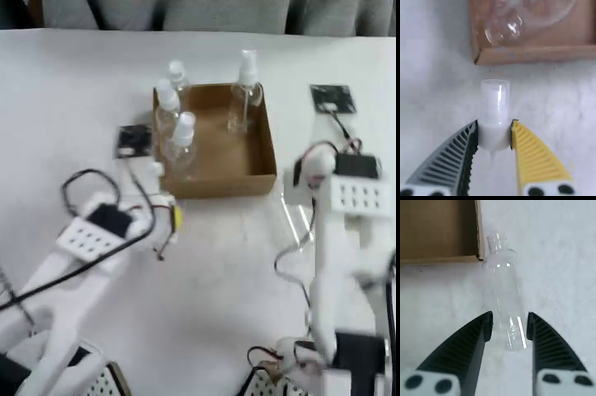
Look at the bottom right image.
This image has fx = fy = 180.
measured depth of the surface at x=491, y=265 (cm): 21.8
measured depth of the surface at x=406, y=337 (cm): 23.2
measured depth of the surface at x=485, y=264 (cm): 21.8
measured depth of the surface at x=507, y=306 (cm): 22.3
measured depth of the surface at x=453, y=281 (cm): 22.6
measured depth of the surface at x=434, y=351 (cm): 9.6
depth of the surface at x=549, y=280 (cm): 22.1
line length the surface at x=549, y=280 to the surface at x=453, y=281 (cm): 11.7
